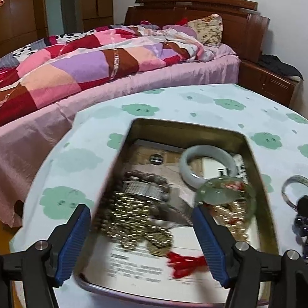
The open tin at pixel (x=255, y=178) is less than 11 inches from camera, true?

yes

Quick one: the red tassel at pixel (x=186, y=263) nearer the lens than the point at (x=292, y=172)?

yes

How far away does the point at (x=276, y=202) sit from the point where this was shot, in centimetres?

I'd say 19.8 centimetres.

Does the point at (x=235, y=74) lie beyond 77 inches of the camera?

no

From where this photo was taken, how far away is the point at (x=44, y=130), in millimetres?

I'd estimate 643 millimetres.

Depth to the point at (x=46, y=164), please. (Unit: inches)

Estimated at 9.9 inches.

